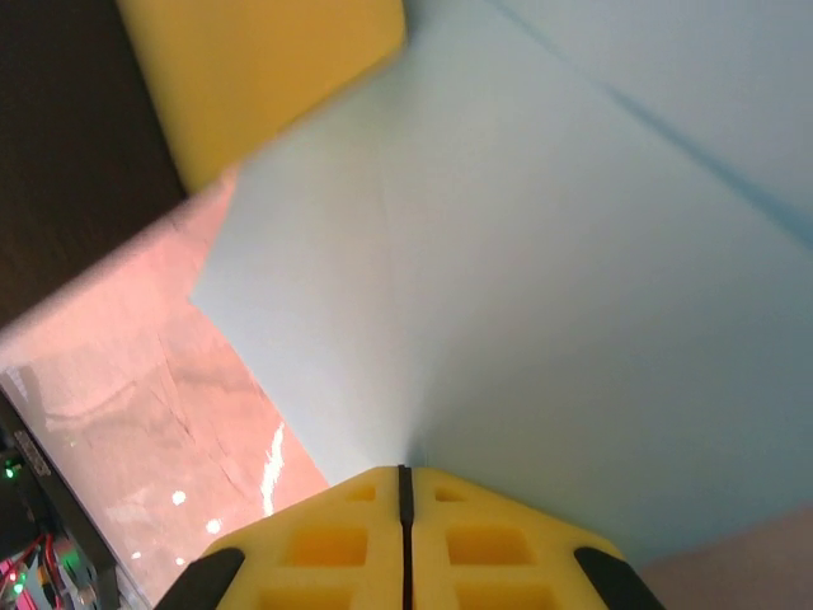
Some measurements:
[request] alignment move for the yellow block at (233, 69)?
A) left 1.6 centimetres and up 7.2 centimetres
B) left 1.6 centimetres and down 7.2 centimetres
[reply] A)
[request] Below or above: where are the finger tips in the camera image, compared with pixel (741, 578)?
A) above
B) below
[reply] A)
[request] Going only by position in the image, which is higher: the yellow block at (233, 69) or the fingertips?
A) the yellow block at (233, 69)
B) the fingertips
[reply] A)
